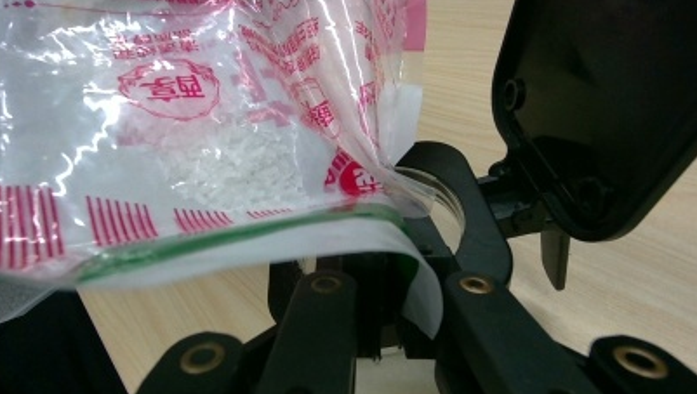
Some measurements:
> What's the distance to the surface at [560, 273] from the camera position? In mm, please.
Depth: 150mm.
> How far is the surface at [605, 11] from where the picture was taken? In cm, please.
Close to 8.5cm.
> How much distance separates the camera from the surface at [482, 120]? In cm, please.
Somewhere near 27.9cm.
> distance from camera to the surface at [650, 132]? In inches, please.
Estimated at 2.9in.
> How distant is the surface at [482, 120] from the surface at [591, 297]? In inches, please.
Around 5.8in.
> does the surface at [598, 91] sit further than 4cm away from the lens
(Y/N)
Y
